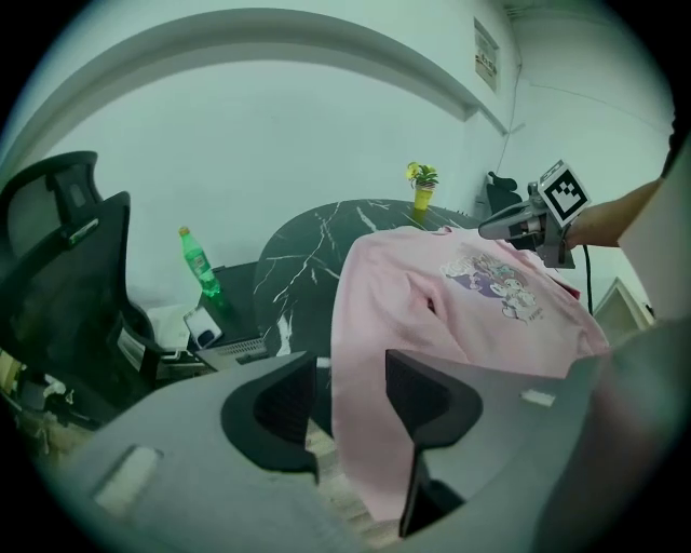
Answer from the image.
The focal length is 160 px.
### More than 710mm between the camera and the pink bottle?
The camera can't see the pink bottle from here.

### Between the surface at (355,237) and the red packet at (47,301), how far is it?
I don't see the red packet anywhere in the frame.

